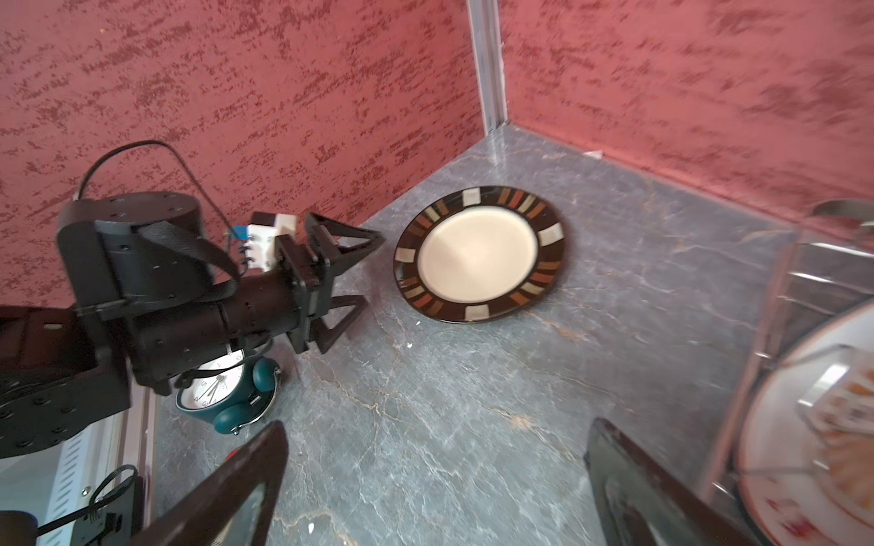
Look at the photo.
Q: Photographed from the same distance, which would take up fewer pixels in the image, the plate at (480, 247) or the teal clock?
Options: the plate | the teal clock
A: the teal clock
Q: Would the teal clock take up less room on the table than the plate at (480, 247)?
Options: no | yes
A: yes
